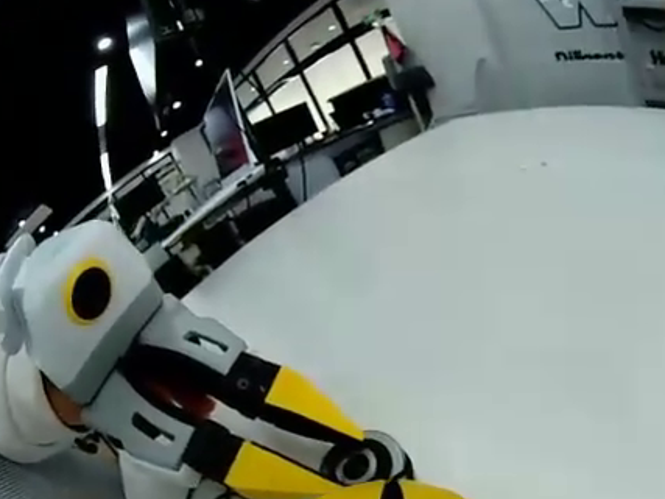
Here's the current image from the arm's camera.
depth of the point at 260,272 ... 45.4 cm
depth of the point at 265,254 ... 51.5 cm
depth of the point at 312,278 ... 35.3 cm
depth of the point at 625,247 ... 17.4 cm
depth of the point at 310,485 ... 10.5 cm
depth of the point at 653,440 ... 6.8 cm
